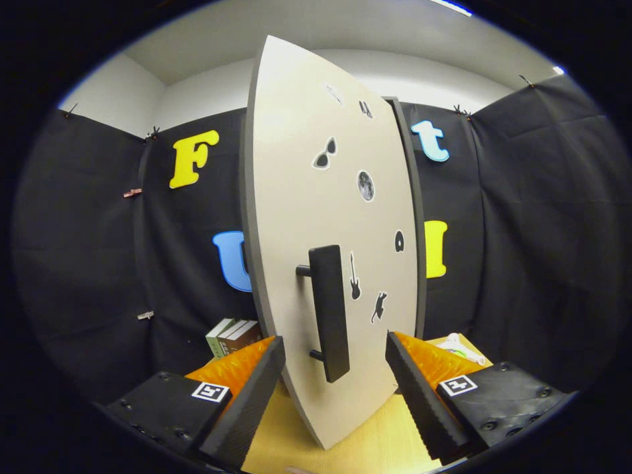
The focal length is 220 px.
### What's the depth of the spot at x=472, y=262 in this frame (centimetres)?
97.1 cm.

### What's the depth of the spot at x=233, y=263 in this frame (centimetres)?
83.4 cm.

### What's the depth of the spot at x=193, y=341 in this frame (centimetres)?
86.2 cm.

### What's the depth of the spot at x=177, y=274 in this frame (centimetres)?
83.1 cm.

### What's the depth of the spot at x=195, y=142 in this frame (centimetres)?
83.2 cm.

